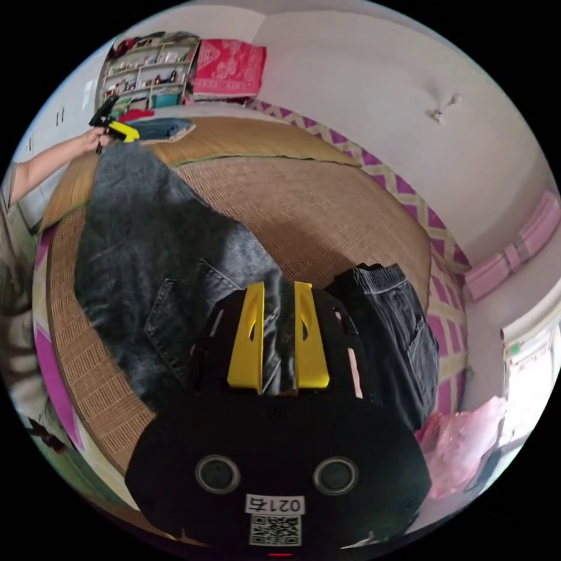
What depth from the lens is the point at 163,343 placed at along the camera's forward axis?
0.281m

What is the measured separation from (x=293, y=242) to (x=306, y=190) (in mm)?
426

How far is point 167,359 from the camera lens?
27.1 centimetres

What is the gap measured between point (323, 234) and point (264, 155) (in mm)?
729

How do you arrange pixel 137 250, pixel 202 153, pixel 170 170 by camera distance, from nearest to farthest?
pixel 137 250
pixel 170 170
pixel 202 153

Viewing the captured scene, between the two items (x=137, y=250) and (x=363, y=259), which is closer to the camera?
(x=137, y=250)

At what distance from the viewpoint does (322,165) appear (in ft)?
3.714

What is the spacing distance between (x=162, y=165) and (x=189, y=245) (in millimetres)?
505

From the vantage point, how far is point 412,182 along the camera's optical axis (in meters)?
1.511

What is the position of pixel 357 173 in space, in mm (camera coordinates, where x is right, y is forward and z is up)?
(837, 1458, 1246)

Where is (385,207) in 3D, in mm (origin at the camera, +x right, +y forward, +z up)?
(948, 1221, 720)

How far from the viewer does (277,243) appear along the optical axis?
0.535 meters

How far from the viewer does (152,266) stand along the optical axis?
13.15 inches

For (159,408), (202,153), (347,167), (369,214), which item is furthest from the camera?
(347,167)

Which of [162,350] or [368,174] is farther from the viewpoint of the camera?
[368,174]

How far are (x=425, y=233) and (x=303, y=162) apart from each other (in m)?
1.696

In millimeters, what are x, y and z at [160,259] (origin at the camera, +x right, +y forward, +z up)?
(-305, 350, 70)

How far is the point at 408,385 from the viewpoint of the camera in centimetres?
30.4

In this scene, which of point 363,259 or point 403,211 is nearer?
point 363,259

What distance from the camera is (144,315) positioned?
0.286 metres

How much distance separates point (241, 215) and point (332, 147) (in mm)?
2307

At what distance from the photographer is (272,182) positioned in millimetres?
719

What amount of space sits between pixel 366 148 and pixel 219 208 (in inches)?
98.27
